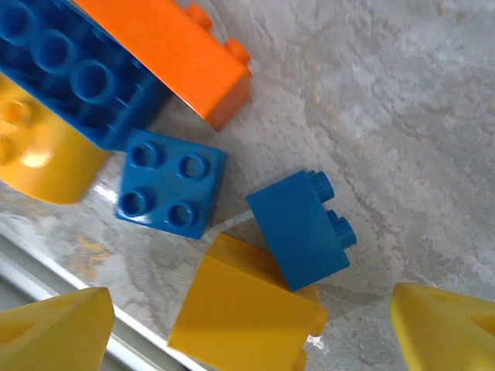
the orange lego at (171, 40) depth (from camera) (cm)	8.6
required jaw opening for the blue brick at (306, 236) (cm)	2.3
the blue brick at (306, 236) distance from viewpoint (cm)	8.7
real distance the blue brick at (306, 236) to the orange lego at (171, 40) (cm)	6.8
